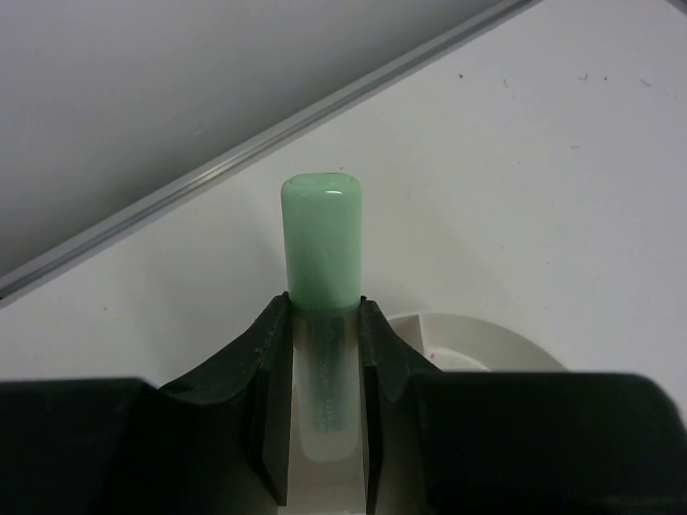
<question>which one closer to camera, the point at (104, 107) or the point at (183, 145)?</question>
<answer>The point at (104, 107).</answer>
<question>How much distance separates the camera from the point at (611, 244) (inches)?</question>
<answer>11.8 inches.</answer>
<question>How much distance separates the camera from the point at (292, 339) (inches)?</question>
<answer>5.5 inches.</answer>
